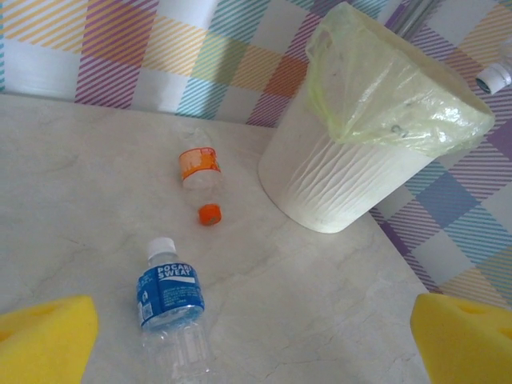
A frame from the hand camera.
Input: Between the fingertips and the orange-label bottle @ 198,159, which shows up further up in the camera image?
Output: The orange-label bottle @ 198,159.
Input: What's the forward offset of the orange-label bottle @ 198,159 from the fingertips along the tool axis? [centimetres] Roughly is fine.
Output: 37 centimetres.
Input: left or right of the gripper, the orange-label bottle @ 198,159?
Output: Left.
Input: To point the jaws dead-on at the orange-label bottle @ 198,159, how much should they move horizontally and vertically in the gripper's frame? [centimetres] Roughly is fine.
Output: Left 8 centimetres, then down 9 centimetres.
